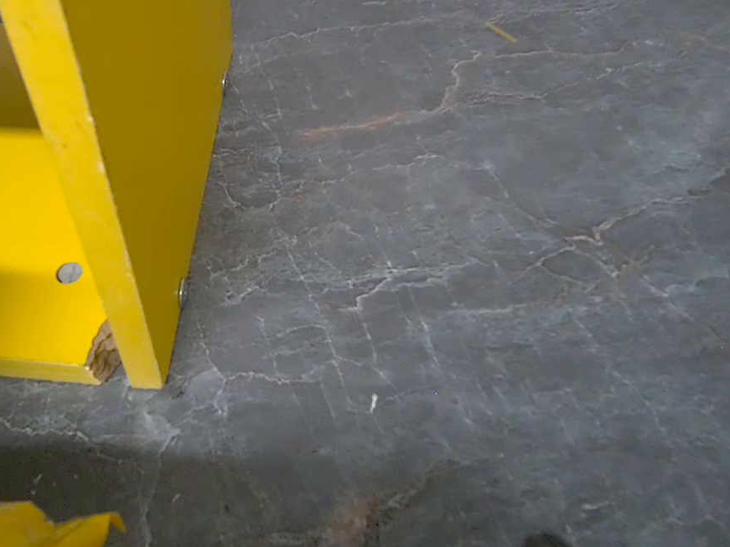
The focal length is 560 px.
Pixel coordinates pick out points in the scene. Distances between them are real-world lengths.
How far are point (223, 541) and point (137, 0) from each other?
0.145 m
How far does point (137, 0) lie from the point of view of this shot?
0.127 m
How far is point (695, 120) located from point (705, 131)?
0.009 m
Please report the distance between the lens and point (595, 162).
0.292 m
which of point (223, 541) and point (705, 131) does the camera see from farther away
point (705, 131)
